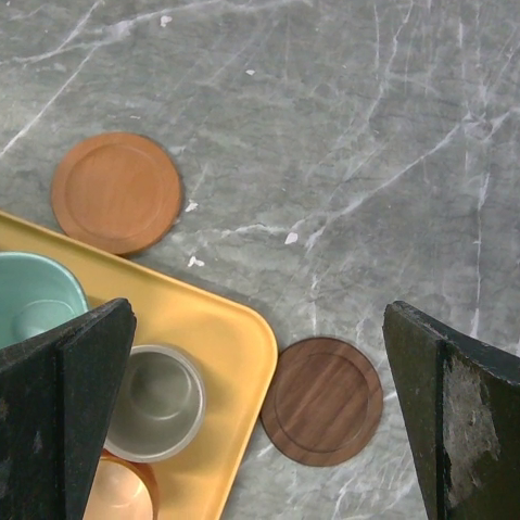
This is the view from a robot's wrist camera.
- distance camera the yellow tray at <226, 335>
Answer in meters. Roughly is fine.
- roughly 0.30 meters
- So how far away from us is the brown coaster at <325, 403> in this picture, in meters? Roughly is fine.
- roughly 0.31 meters
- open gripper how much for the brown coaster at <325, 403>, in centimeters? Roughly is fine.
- roughly 8 centimeters
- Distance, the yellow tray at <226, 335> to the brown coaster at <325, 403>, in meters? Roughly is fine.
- roughly 0.09 meters
